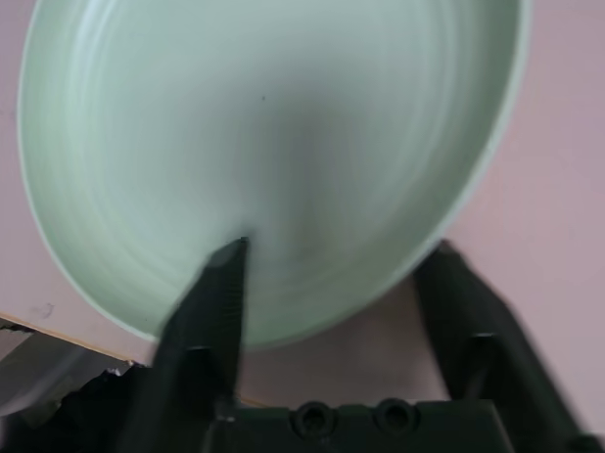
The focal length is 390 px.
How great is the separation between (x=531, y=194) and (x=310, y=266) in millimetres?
70

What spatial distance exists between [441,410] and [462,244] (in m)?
0.067

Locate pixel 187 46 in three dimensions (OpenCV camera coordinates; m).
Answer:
(-0.051, -0.079, 0.168)

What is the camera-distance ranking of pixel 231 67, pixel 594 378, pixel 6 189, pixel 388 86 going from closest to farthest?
pixel 594 378, pixel 388 86, pixel 231 67, pixel 6 189

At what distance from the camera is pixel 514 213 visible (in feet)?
0.374

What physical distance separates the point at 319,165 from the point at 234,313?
6.8 cm

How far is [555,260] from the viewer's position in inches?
4.29

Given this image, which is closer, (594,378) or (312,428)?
(312,428)

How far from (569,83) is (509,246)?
0.050m

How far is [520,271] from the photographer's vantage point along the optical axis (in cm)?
11.2

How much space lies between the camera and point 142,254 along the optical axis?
14.8 centimetres

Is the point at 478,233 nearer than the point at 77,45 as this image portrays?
Yes

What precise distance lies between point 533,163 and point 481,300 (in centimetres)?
5.3

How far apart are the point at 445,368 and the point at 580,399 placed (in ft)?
0.149

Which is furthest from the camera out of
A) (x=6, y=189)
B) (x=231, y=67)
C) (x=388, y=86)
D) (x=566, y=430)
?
(x=6, y=189)

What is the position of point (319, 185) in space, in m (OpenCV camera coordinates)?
(0.006, -0.015, 0.136)

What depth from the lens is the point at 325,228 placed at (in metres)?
0.128

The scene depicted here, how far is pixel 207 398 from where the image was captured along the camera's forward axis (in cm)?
8.4

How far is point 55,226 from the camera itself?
16.4 centimetres

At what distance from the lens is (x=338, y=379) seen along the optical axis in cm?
13.3

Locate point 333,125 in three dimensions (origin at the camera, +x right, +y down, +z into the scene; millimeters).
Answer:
(11, -36, 139)

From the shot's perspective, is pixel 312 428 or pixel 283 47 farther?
pixel 283 47

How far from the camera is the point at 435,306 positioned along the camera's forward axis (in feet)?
0.315
